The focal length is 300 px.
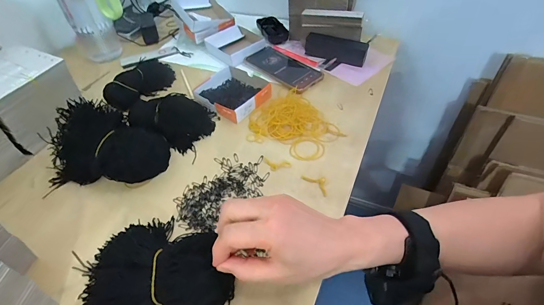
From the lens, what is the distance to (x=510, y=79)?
0.625 meters

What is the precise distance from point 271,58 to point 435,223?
475mm

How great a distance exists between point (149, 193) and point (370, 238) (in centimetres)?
31.0

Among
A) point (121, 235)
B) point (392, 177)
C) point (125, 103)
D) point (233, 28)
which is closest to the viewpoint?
point (121, 235)

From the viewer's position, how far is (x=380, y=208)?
1.216 m

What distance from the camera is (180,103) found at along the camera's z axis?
1.687 feet

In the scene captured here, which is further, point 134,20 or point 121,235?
point 134,20

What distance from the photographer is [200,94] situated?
22.77 inches

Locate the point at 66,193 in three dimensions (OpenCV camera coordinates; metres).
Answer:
(-0.304, 0.061, 0.445)

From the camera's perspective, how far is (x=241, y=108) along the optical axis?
1.730 ft

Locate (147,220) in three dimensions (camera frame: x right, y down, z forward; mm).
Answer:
(-165, 90, 397)

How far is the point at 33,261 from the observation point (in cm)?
36.3

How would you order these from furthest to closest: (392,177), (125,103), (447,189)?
(392,177) → (447,189) → (125,103)

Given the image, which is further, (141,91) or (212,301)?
(141,91)

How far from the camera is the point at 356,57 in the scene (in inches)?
24.92

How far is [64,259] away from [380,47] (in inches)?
27.07

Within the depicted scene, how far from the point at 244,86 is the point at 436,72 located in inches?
21.47

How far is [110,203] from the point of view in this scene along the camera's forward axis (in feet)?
1.380

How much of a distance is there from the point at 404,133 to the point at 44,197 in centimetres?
89.2

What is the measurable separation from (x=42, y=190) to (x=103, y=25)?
436 millimetres

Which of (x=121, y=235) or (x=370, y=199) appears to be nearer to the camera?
(x=121, y=235)

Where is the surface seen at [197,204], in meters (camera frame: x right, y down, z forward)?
(-0.102, 0.072, 0.412)

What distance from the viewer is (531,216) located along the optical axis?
11.41 inches
